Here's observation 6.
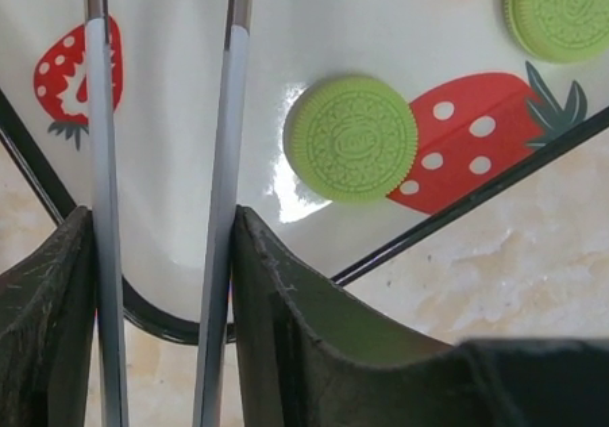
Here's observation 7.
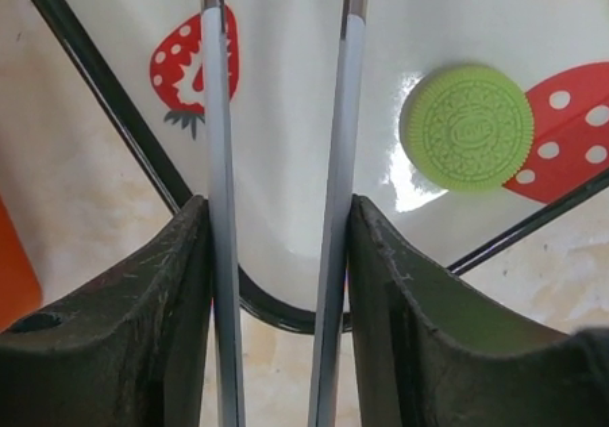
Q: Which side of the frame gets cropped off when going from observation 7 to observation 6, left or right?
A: Left
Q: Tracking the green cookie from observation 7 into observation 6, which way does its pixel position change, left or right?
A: Left
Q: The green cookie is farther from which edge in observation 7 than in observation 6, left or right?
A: Left
